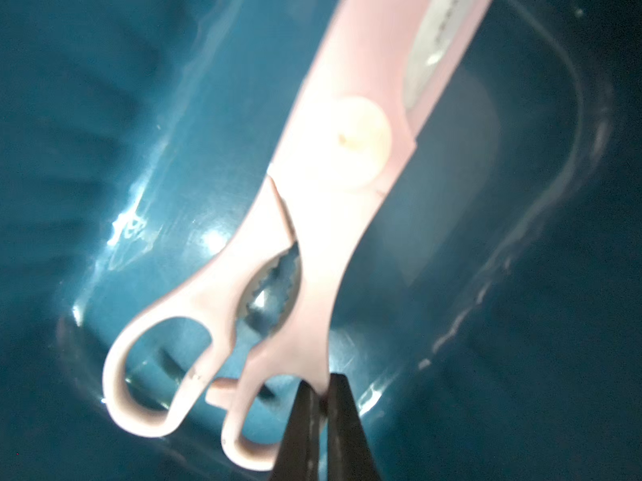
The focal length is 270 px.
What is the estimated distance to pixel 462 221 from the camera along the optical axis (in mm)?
106

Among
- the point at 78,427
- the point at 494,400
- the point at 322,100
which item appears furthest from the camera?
the point at 78,427

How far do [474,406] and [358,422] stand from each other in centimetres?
4.7

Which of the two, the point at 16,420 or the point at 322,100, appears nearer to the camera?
the point at 322,100

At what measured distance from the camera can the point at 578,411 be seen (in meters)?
0.072

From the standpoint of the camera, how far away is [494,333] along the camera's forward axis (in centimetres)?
10.1

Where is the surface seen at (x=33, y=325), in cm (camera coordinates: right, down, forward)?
(-10.4, 2.9, 9.5)

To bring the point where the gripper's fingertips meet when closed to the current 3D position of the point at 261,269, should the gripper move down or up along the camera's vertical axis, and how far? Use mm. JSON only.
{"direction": "up", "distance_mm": 43}

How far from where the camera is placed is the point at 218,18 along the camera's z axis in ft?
0.291

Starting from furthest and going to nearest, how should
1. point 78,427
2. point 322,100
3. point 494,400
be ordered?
point 78,427 > point 494,400 > point 322,100

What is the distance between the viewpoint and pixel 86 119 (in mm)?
73

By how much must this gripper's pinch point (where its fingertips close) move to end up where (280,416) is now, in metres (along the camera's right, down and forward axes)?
(-0.017, 0.025, 0.029)

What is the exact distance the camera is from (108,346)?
0.383 feet

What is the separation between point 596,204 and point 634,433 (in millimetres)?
64

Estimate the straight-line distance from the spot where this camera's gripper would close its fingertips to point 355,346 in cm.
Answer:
2.8

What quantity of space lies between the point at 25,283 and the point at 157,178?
0.051 m

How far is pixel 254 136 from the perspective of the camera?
0.327 ft

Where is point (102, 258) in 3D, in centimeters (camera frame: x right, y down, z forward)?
(-8.7, 0.7, 10.5)

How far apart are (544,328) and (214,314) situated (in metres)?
0.104

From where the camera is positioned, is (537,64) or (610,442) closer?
(610,442)

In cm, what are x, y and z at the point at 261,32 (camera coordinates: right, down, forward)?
(-2.1, -6.7, 9.2)

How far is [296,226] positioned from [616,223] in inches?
3.89

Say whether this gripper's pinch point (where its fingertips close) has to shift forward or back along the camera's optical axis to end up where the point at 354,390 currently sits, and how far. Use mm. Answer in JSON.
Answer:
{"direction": "forward", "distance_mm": 26}

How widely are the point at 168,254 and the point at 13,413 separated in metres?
0.075

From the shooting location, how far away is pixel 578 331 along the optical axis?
8.1cm

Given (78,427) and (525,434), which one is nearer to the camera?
(525,434)

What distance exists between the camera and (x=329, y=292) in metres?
0.076
